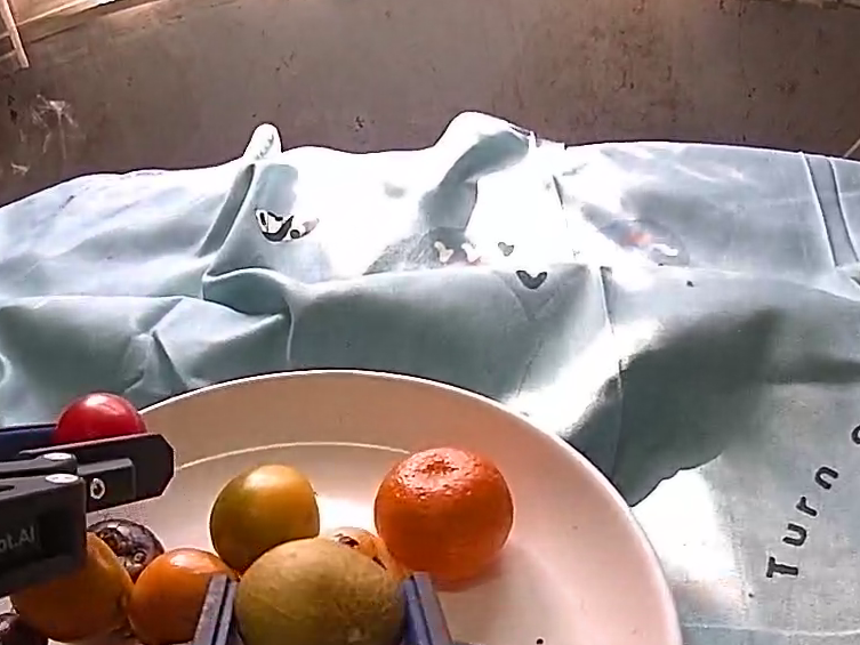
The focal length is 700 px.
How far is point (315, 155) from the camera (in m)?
0.53
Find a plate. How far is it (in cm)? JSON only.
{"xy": [609, 589], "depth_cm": 20.1}
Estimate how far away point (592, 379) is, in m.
0.26
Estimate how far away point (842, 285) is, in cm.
27.5
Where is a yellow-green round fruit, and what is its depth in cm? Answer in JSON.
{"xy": [322, 614], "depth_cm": 10.6}
